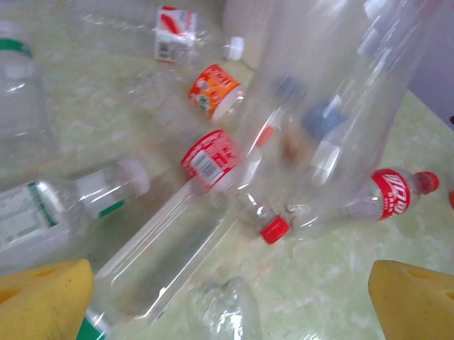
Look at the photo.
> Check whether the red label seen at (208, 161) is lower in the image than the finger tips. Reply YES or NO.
NO
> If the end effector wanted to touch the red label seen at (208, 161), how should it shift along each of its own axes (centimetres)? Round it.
Left: 2 cm / down: 6 cm / forward: 18 cm
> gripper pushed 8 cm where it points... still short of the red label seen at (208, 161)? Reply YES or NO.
YES
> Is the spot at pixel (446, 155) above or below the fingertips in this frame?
Above
